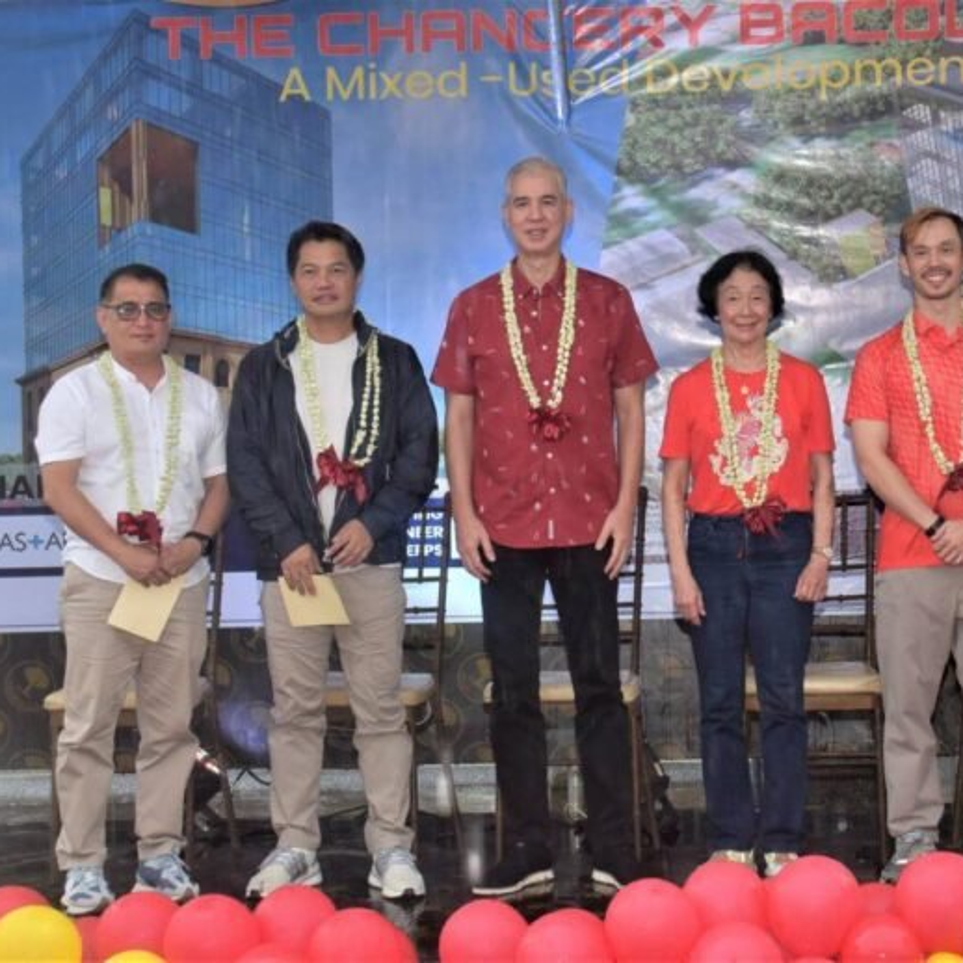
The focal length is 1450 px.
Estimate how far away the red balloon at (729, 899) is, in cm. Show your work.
Edge pixels: (683, 889), (765, 889)
True size: about 13.0 cm
Size in pixels = 765 - 683 = 82 px
Distance = focal length * true size / size in pixels = 1450 * 13.0 / 82 = 229.9 cm
